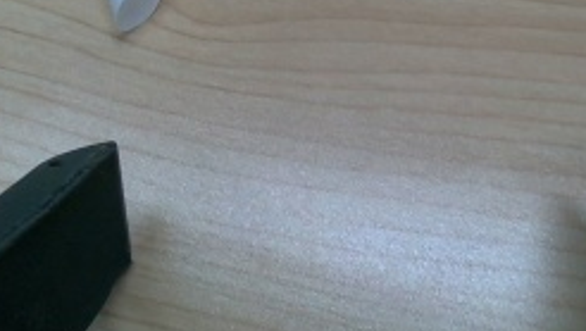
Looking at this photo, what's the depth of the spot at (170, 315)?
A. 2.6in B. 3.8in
B.
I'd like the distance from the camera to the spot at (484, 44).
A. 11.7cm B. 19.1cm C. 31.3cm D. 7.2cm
A.
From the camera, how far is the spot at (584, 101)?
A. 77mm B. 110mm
B.
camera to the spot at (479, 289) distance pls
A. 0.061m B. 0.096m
B.
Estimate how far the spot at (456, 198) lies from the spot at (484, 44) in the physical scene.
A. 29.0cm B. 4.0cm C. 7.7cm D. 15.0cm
B.
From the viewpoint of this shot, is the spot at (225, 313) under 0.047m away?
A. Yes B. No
B.
